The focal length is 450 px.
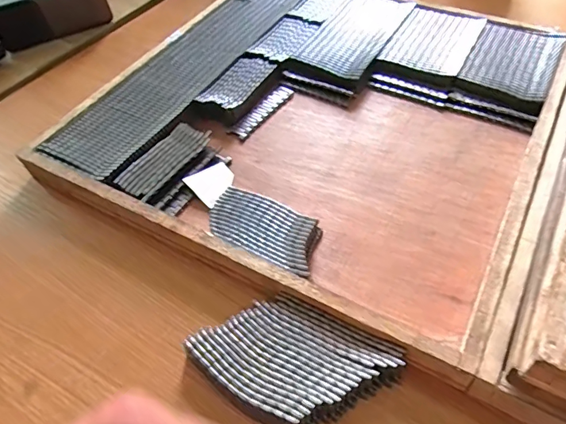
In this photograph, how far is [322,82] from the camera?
455mm

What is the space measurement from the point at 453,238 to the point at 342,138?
13.8 centimetres

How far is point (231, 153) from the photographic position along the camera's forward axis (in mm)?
410

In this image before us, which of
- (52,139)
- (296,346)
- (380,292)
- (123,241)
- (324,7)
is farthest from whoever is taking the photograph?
(324,7)

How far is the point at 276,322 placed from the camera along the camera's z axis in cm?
29.9

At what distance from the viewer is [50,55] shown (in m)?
0.538

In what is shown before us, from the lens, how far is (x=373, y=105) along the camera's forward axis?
17.34 inches

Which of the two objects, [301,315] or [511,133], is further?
[511,133]

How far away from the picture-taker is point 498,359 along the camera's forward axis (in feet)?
0.851

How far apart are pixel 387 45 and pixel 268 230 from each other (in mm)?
264

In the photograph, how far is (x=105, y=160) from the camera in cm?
39.3

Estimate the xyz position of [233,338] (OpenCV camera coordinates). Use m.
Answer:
(-0.031, 0.081, 0.294)

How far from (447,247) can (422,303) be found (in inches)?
2.04

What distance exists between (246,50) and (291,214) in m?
0.221

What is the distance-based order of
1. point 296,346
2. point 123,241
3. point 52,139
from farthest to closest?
point 52,139, point 123,241, point 296,346

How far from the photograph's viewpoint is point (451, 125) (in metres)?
0.415

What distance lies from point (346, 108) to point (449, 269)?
196 millimetres

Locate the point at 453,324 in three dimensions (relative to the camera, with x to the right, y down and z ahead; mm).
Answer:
(113, 75, 296)

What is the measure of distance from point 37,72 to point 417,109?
423mm

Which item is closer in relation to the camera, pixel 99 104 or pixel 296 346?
pixel 296 346

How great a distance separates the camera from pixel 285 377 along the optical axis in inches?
10.83

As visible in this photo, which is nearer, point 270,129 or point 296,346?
point 296,346

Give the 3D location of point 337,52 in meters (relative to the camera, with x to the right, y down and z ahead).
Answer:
(0.057, -0.169, 0.473)
